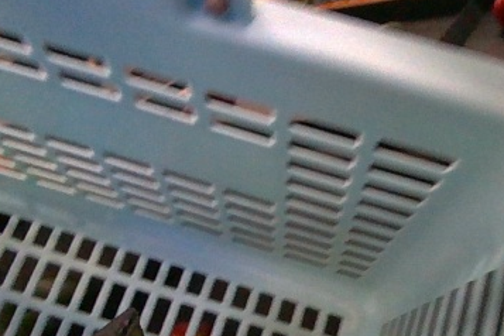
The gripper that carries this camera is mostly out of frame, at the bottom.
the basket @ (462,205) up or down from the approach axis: down
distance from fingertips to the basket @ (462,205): 11 centimetres
